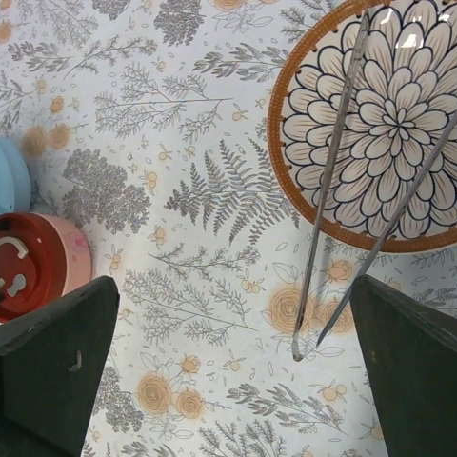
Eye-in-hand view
how far in front of the tool tip is the pink bowl seen at (73, 242), along the approach
A: 18.5 centimetres
B: 36.8 centimetres
=> A
Which way should the end effector shift to line up with the red lid seen at (20, 257), left or right?
A: left
B: right
=> A
From the tips of the fingers, how far forward along the approach axis is the red lid seen at (20, 257)?
A: 16.4 centimetres
B: 7.7 centimetres
=> A
Fingertips to the patterned dish seen at (429, 33): how far?
A: 17.7 centimetres
B: 28.6 centimetres
C: 10.9 centimetres
D: 6.7 centimetres
=> B
State the lateral offset of the pink bowl seen at (73, 242) with respect to the gripper tips.
A: right 16.9 centimetres
B: left 16.9 centimetres
=> B
